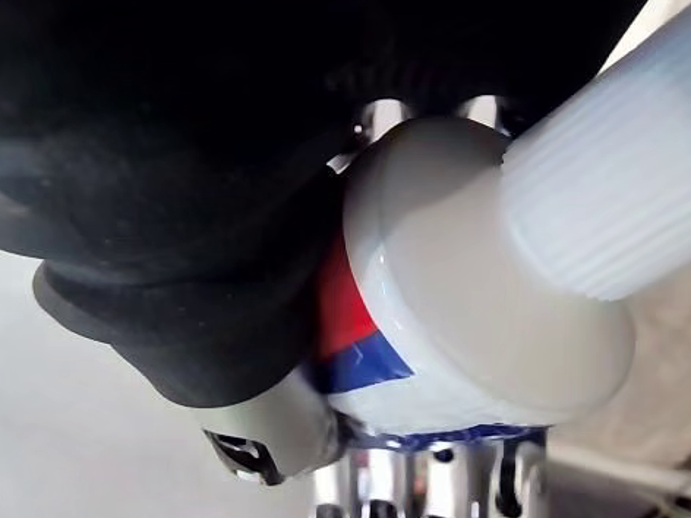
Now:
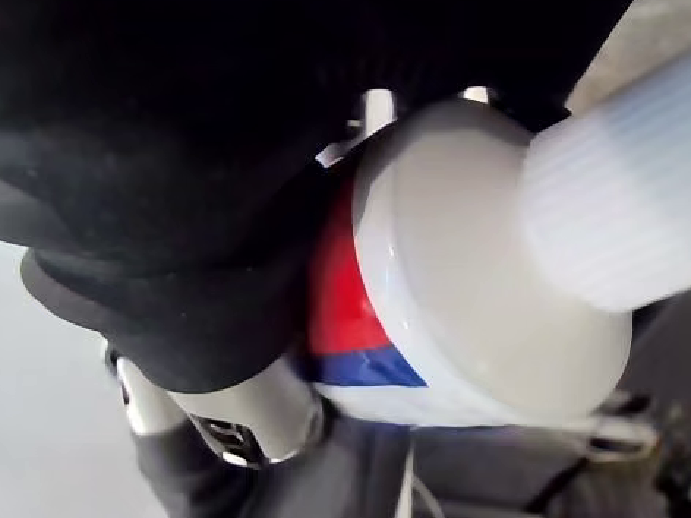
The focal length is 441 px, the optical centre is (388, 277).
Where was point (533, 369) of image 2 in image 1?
moved
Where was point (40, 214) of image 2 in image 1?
on the gripper
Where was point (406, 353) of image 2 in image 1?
moved
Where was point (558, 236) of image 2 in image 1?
moved
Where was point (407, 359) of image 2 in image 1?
moved
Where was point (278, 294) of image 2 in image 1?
on the gripper
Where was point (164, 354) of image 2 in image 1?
on the gripper
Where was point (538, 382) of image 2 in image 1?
moved
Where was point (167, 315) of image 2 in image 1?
on the gripper
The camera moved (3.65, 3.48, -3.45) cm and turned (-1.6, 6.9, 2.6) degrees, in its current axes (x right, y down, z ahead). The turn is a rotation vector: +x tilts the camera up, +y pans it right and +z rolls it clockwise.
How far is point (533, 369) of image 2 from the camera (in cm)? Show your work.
Same point in image 1: it moved, so can't triangulate
Depth ≈ 7.5 cm
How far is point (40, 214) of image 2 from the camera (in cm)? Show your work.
Same point in image 1: it moves with the camera, so can't triangulate
Depth ≈ 5.7 cm
